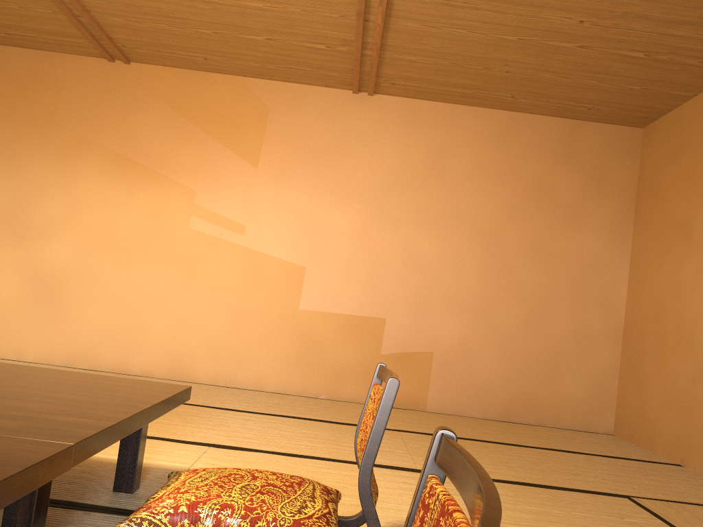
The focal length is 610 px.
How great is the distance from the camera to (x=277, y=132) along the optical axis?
4943 mm

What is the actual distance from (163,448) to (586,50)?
3340mm

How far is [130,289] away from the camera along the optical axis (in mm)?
4844

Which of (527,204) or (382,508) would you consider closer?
(382,508)

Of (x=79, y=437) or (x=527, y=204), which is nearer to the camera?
(x=79, y=437)

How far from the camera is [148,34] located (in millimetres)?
4375

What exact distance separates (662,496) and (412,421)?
5.53ft

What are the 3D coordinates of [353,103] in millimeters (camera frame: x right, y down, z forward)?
(20, -1402, 4966)

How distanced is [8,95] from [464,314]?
13.4ft

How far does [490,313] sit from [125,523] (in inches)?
149

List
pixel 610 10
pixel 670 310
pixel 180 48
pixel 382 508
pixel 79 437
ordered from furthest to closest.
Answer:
pixel 180 48 > pixel 670 310 > pixel 610 10 > pixel 382 508 > pixel 79 437

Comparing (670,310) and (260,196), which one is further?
(260,196)

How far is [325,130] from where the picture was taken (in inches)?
195

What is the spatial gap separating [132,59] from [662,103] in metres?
4.08

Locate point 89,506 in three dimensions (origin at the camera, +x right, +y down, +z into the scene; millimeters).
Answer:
(-812, 717, 1887)

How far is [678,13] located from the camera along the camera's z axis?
3247 millimetres

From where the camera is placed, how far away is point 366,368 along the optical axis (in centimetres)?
484

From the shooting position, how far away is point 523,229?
4.93 m

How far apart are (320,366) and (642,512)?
2.69 metres

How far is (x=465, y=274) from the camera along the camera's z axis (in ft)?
16.1

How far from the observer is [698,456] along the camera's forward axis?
3.71 metres

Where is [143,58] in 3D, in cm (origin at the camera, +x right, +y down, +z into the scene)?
(-166, -173, 485)

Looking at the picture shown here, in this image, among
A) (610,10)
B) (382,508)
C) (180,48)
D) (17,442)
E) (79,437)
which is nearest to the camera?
(17,442)
